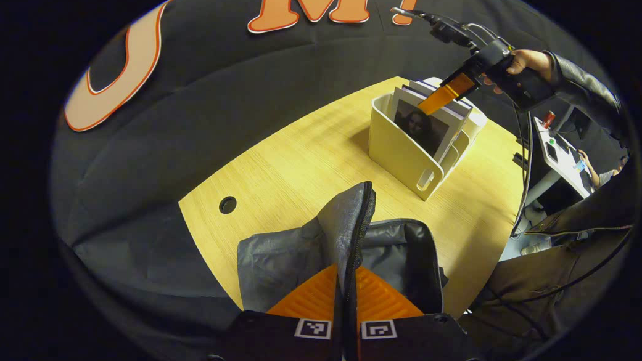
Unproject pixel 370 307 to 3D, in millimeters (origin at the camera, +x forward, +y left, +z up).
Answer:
(79, -24, -73)

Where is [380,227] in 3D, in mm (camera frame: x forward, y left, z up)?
(378, -120, -109)

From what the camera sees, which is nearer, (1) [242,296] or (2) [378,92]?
(1) [242,296]

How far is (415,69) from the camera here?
77.4 cm

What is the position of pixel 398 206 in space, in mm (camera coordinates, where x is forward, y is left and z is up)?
(462, -192, -74)

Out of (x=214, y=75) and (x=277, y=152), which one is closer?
(x=214, y=75)

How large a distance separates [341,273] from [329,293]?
0.021 metres

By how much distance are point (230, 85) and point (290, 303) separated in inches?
19.97

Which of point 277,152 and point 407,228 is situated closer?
point 407,228

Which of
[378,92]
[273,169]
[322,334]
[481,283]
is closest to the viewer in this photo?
[322,334]

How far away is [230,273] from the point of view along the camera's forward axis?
0.395 metres

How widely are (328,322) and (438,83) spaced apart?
2.440 ft

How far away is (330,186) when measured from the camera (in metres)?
0.520

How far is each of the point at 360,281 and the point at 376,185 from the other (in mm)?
422

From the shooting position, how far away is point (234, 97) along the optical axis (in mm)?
436

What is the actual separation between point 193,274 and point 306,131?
68.2 cm

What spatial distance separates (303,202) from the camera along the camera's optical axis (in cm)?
50.0

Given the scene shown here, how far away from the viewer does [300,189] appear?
0.525 metres

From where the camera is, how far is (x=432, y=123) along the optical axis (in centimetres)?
35.6

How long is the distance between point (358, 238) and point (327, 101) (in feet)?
2.308

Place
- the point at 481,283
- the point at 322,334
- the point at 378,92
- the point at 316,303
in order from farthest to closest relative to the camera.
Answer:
the point at 378,92
the point at 481,283
the point at 316,303
the point at 322,334

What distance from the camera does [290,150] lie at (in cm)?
61.8

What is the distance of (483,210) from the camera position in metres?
0.410
